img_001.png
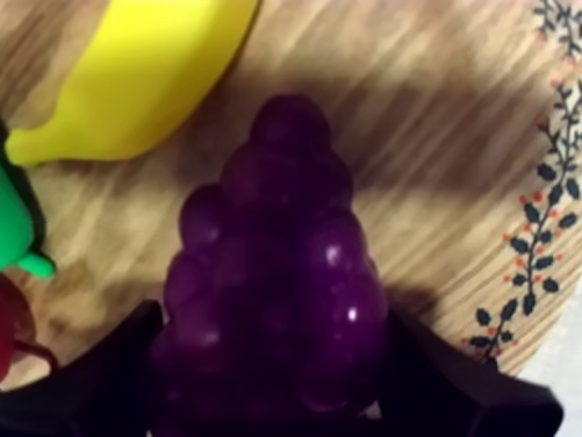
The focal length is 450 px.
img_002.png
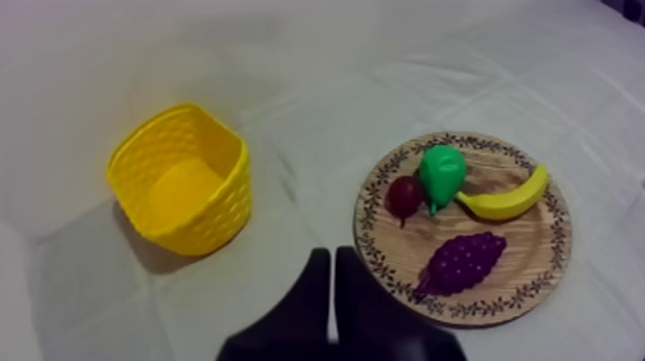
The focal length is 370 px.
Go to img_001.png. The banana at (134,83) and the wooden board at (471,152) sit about 3.9 inches from each other.
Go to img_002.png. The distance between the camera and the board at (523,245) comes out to 18.3 inches.
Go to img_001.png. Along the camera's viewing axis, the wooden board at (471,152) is 5.2 inches out.
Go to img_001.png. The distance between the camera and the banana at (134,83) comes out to 3.9 inches.
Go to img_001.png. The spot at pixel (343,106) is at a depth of 5.1 inches.
